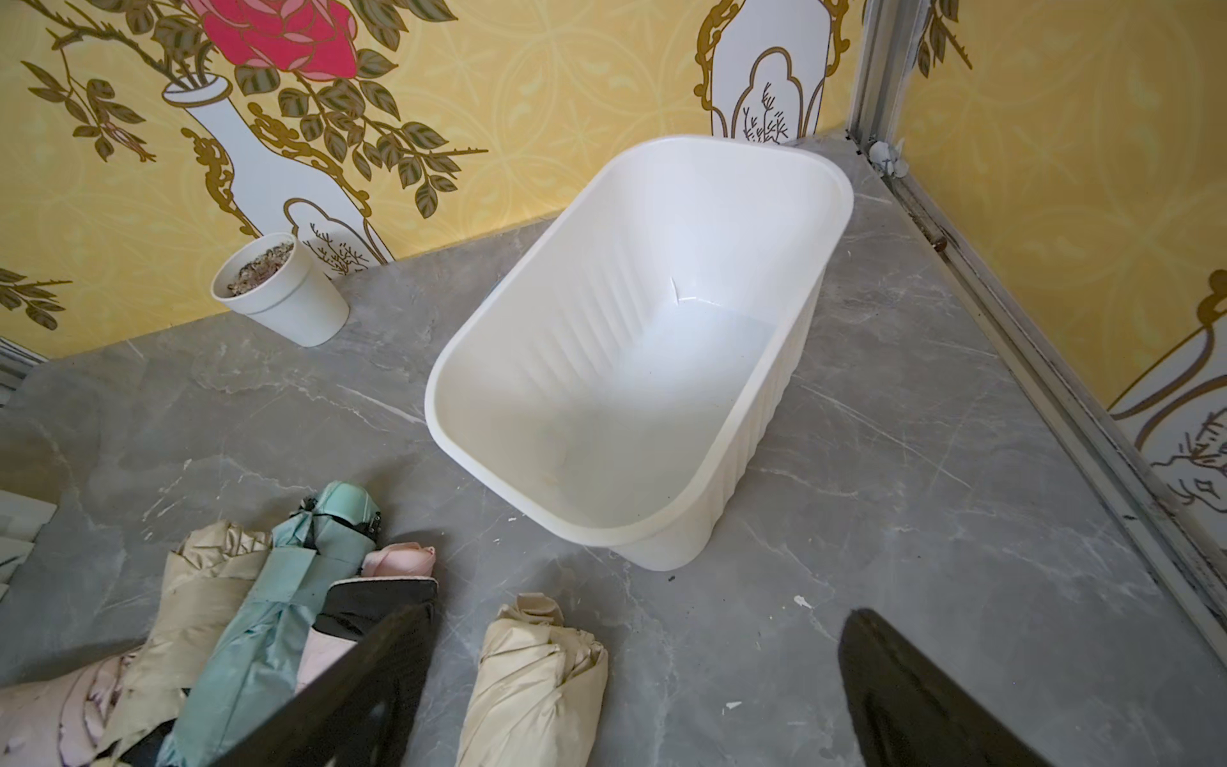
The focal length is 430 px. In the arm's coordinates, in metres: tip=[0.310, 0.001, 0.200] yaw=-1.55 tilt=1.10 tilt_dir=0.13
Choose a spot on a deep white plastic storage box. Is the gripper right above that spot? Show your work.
Deep white plastic storage box: pixel (611, 376)
Going straight down, the gripper lands at: (696, 686)
Gap right in the picture ≈ -0.053 m
Gap up in the picture ≈ 0.208 m
Picture right, in the arm's axes = (cos(yaw), sin(yaw)) = (cos(-1.55), sin(-1.55)) = (0.021, -1.000)
Picture up, in the arm's axes = (-sin(yaw), cos(yaw)) = (1.000, 0.021)
Move = gap right * picture right + gap up * picture up = -0.053 * (0.021, -1.000) + 0.208 * (1.000, 0.021) = (0.207, 0.057) m
New position = tip + move = (0.310, 0.001) + (0.207, 0.057) = (0.517, 0.058) m
Length of the move = sqrt(0.207^2 + 0.057^2) = 0.215 m
Lined up (within 0.02 m)? 0.215 >= 0.02, so no
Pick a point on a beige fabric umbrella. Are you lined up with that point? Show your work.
Beige fabric umbrella: pixel (543, 669)
Going straight down, the gripper lands at: (696, 686)
Gap right in the picture ≈ -0.076 m
Gap up in the picture ≈ 0.005 m
Picture right, in the arm's axes = (cos(yaw), sin(yaw)) = (cos(-1.55), sin(-1.55)) = (0.021, -1.000)
Picture up, in the arm's axes = (-sin(yaw), cos(yaw)) = (1.000, 0.021)
Move = gap right * picture right + gap up * picture up = -0.076 * (0.021, -1.000) + 0.005 * (1.000, 0.021) = (0.003, 0.076) m
New position = tip + move = (0.310, 0.001) + (0.003, 0.076) = (0.313, 0.077) m
Length of the move = sqrt(0.003^2 + 0.076^2) = 0.076 m
Lined up (within 0.02 m)? 0.076 >= 0.02, so no
